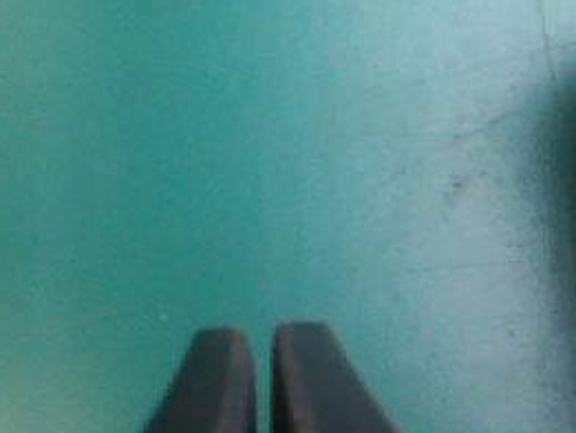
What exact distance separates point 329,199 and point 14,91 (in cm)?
10.5

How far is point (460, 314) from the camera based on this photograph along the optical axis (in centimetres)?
31.6

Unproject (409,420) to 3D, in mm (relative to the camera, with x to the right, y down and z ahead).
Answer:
(34, 57, 313)

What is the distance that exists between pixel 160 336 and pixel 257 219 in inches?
1.75

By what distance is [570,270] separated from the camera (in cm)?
31.5

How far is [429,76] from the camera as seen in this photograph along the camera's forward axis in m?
0.327

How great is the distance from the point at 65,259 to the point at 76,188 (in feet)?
0.071

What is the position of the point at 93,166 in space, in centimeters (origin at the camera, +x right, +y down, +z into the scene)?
(-6.0, -1.5, 33.3)

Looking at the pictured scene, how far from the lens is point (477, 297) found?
0.316 m

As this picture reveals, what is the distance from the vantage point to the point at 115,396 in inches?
12.65

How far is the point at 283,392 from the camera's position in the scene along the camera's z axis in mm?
102

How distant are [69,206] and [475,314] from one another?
124 mm

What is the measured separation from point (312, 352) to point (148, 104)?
23.4cm

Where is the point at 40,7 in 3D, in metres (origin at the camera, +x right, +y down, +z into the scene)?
(-0.079, -0.067, 0.342)

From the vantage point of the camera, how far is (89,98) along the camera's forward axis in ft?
1.103

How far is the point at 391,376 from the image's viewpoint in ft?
1.034

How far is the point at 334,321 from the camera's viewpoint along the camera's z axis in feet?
1.045

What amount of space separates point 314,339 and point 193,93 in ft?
0.746
